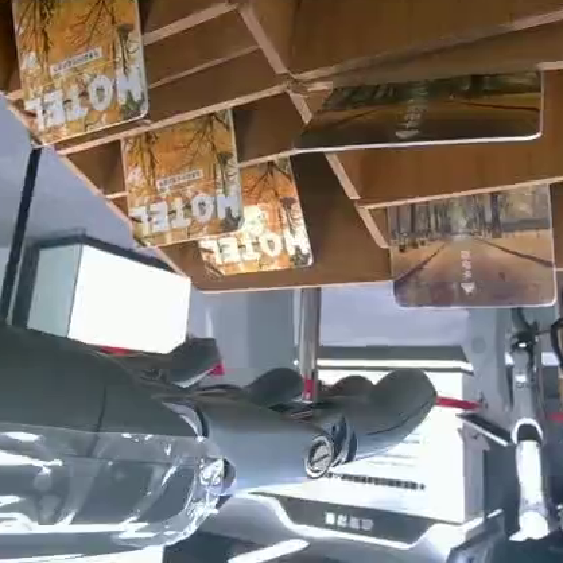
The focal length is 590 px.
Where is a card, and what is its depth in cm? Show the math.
Pixel: (470, 240)
Edge pixels: (391, 257), (552, 244)
Size in the image = √((552 − 391)² + (257 − 244)²) = 162 px
Actual size ≈ 5.3 cm
Depth = focal length × actual size / size in the image = 590 × 5.3 / 162 = 19.3 cm
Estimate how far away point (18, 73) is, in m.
0.199
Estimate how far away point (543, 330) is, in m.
2.136
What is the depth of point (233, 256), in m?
0.245
